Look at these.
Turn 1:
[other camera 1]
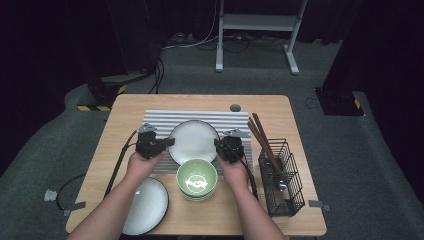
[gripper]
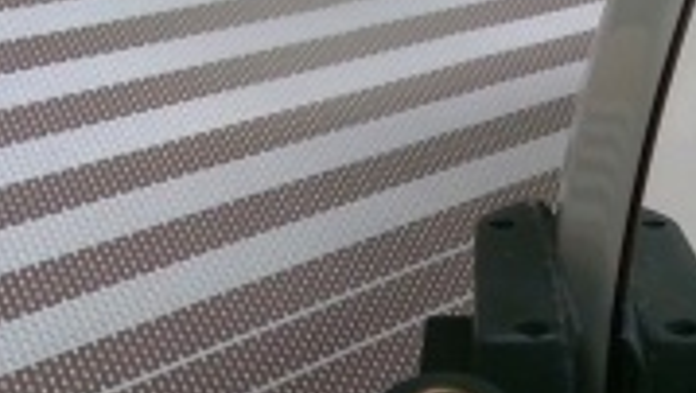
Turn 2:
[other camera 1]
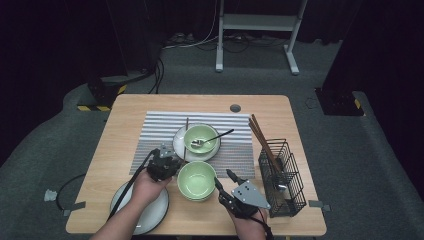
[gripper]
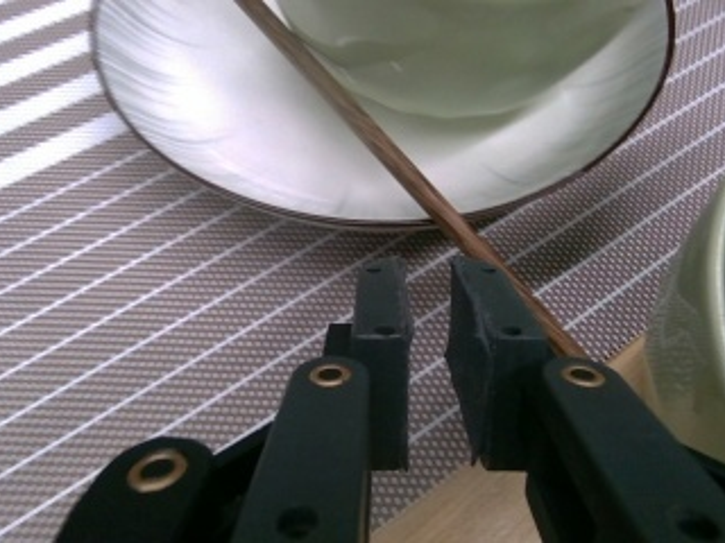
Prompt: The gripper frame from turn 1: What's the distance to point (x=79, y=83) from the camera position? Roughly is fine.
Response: 23 centimeters

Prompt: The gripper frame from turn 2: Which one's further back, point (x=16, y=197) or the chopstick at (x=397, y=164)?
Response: Point (x=16, y=197)

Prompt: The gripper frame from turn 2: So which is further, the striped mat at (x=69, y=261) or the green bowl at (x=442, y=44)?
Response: The striped mat

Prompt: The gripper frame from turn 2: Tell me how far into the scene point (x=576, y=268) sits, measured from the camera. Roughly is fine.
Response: 15 centimeters

